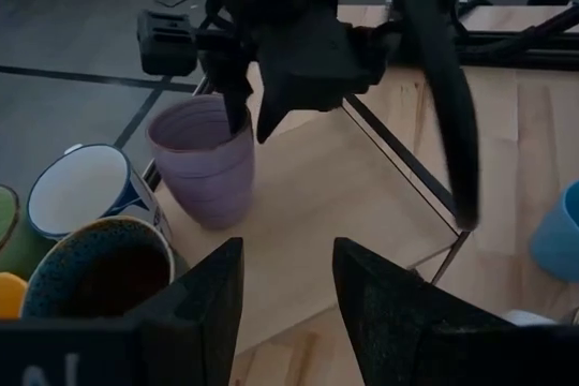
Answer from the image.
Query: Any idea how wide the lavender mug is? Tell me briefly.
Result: Maybe 7.9 centimetres.
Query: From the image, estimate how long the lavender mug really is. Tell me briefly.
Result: Looks like 12.3 centimetres.
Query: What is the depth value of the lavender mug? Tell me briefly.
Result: About 26.4 centimetres from the camera.
